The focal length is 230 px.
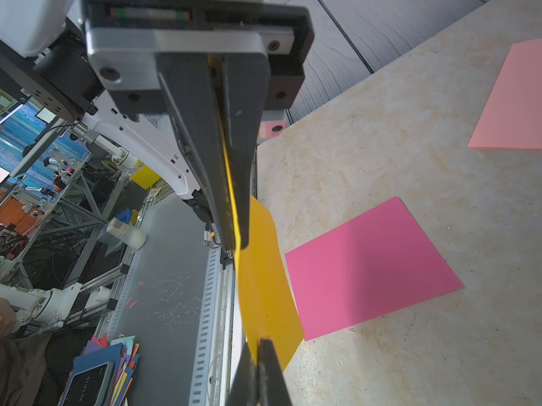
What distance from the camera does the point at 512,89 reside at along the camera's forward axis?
0.37 meters

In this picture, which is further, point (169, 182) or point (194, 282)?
point (194, 282)

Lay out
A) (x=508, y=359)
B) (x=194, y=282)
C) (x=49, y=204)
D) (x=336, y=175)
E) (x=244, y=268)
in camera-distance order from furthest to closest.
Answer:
(x=49, y=204)
(x=194, y=282)
(x=336, y=175)
(x=508, y=359)
(x=244, y=268)

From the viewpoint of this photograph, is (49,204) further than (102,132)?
Yes

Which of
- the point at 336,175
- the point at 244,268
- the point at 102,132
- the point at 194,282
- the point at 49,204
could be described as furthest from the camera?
the point at 49,204

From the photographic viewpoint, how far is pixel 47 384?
0.58 meters

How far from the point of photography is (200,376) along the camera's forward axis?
1.250 feet

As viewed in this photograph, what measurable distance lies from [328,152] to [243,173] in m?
0.44

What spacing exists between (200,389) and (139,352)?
22.1 centimetres

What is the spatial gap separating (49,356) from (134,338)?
40.0cm

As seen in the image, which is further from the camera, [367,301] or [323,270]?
[323,270]

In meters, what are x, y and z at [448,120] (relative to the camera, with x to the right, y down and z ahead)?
(0.291, -0.125, 0.399)

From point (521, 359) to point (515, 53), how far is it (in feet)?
1.43

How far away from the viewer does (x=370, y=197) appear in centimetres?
39.8

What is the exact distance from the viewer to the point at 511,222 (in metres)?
0.28

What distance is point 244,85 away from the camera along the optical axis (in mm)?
96

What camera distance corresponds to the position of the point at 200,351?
406mm

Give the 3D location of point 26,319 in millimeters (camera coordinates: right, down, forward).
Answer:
(-797, 351, 682)

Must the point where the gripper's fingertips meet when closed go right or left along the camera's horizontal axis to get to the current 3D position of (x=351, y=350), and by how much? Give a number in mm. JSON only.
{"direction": "right", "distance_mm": 108}

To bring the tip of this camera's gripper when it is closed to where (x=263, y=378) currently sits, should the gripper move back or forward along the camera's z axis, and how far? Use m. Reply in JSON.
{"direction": "back", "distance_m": 0.023}

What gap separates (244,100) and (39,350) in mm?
989

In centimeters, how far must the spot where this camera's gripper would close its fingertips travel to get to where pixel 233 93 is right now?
9.8

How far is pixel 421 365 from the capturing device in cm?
25.2

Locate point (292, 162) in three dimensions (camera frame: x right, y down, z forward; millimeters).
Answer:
(50, -89, 560)

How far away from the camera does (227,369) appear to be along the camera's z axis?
0.36 meters

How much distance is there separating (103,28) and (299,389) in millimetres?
377

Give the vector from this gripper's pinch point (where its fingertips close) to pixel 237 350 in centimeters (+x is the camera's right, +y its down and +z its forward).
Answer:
(-5.2, 17.8, 28.0)
